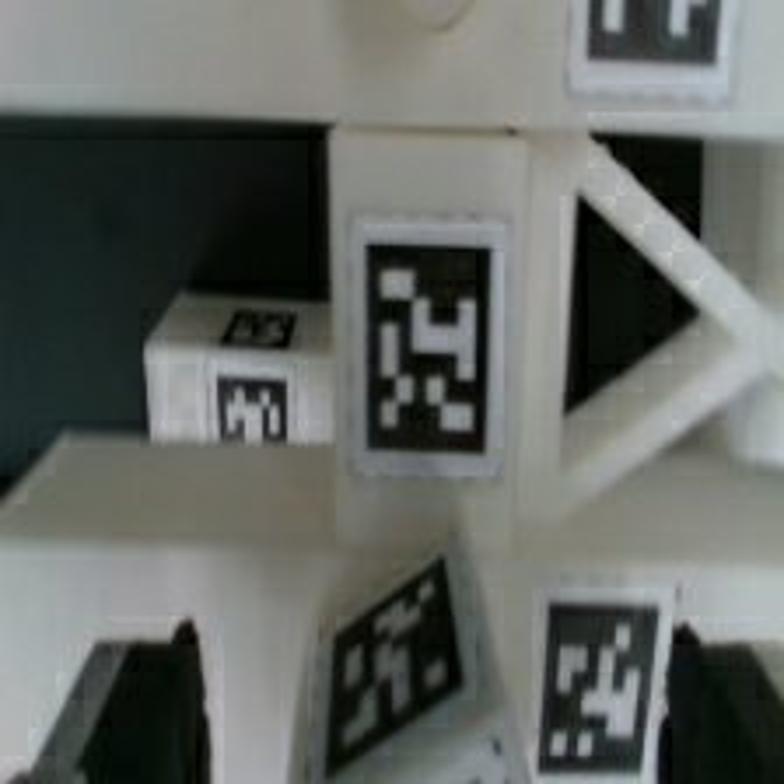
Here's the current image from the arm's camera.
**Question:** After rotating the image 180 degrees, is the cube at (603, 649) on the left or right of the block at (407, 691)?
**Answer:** left

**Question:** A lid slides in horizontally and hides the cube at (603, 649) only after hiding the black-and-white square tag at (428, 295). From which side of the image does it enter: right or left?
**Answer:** left

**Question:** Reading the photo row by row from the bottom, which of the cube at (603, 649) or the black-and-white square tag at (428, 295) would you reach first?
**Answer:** the cube

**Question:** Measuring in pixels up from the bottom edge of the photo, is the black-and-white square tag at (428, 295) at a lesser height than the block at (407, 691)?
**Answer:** no

